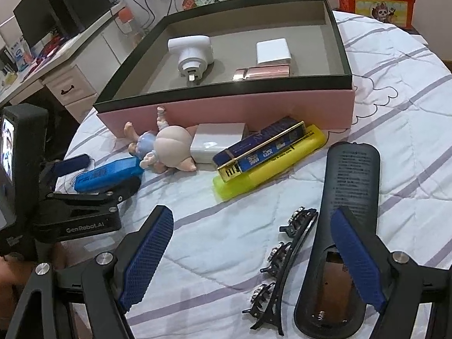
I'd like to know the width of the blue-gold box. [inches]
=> 0.9 inches
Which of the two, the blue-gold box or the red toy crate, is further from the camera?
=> the red toy crate
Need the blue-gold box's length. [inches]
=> 3.1 inches
